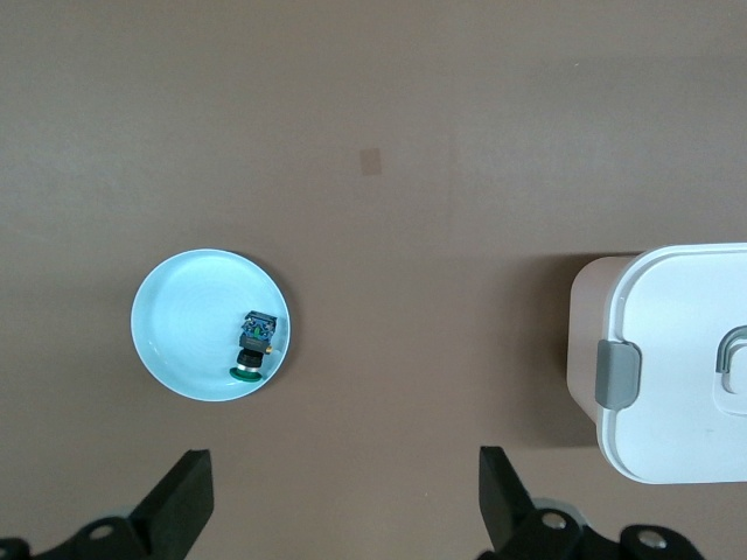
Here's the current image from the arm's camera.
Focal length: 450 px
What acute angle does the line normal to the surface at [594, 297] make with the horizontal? Around 14°
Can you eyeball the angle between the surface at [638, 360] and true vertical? Around 83°
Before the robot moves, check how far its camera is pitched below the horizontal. Around 82°
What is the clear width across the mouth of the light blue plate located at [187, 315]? Around 17 cm
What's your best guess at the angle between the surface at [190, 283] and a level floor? Around 1°
